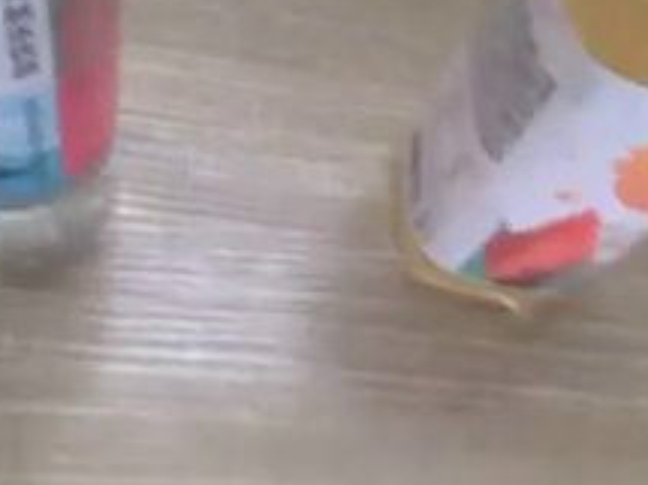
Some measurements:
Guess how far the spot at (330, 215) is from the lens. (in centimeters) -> 29cm
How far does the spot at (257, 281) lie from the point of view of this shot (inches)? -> 11in
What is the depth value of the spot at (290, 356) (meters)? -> 0.28m
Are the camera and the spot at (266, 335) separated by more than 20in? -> no
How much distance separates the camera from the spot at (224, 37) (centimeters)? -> 31cm
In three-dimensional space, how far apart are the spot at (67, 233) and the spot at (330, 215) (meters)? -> 0.08m
